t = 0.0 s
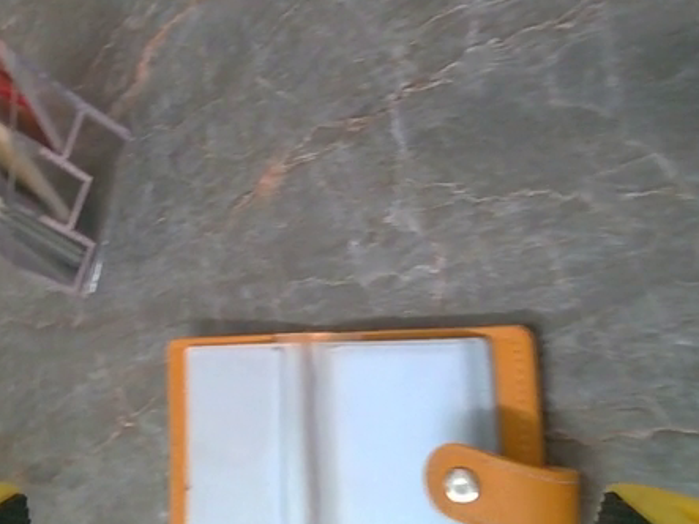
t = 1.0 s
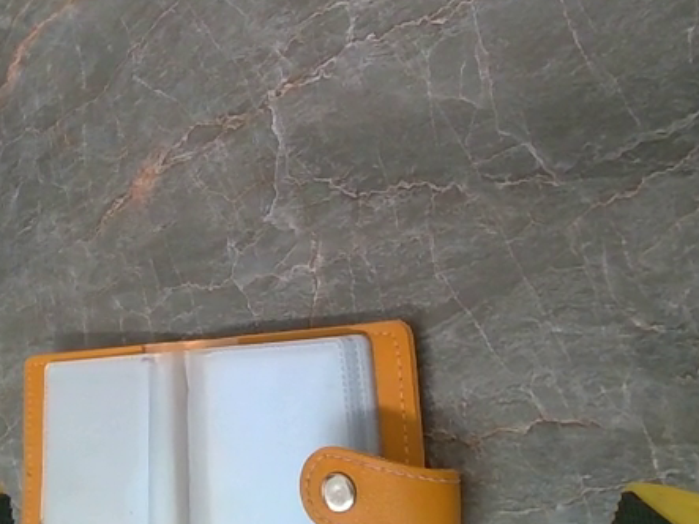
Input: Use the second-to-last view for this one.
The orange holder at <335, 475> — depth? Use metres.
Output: 0.212 m.
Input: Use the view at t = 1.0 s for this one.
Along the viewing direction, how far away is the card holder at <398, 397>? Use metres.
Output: 0.167 m.
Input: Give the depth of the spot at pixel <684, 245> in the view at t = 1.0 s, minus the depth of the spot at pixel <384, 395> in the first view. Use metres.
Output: -0.054 m.
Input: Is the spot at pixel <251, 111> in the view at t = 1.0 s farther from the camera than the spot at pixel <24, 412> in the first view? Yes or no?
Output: No.
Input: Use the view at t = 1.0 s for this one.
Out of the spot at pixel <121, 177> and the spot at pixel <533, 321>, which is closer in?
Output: The spot at pixel <533, 321>.
